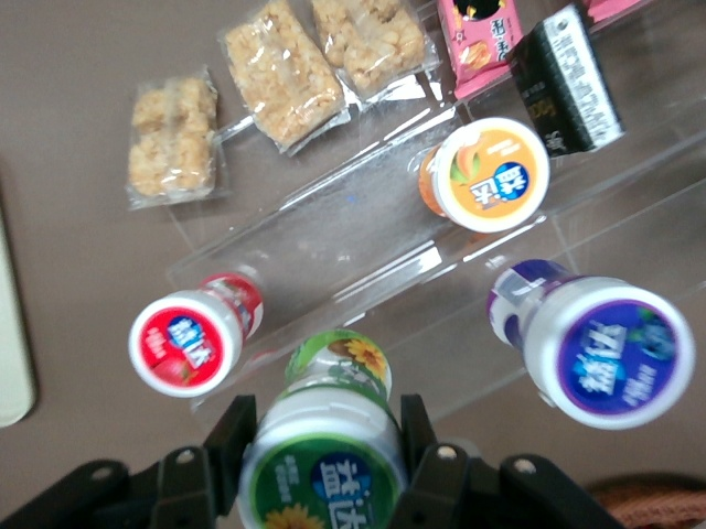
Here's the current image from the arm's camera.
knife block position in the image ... Not in frame
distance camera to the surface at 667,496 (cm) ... 36.4
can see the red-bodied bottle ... Yes
